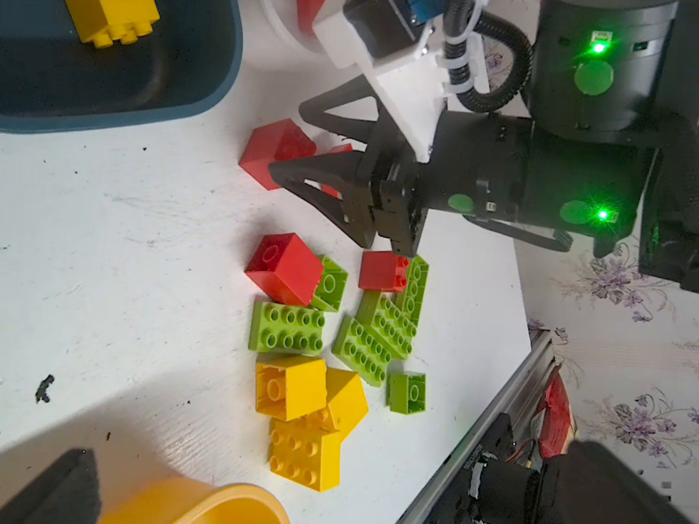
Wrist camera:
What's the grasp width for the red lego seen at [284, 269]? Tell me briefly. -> Around 4.9 cm across.
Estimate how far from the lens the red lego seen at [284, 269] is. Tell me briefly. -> Depth: 32.3 cm.
